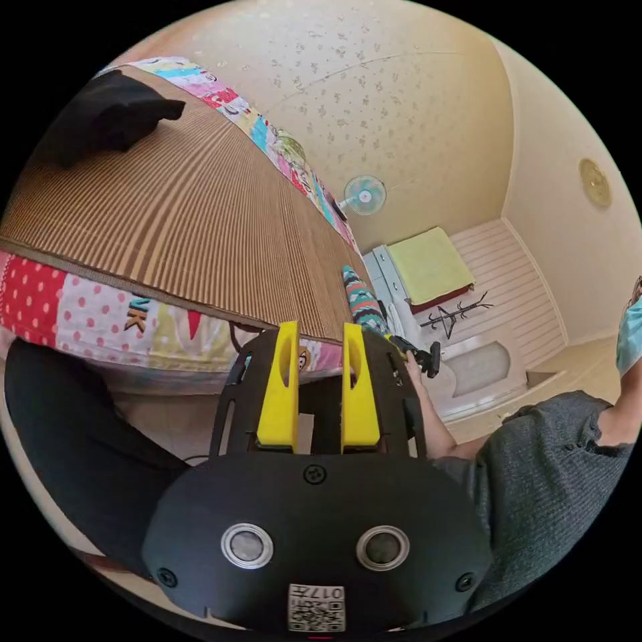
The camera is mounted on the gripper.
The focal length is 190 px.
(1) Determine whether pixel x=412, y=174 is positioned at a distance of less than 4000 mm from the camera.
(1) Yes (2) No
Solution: (1)
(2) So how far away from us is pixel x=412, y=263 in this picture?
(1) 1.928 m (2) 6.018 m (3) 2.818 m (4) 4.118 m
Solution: (3)
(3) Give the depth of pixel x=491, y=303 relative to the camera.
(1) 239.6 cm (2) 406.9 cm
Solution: (1)
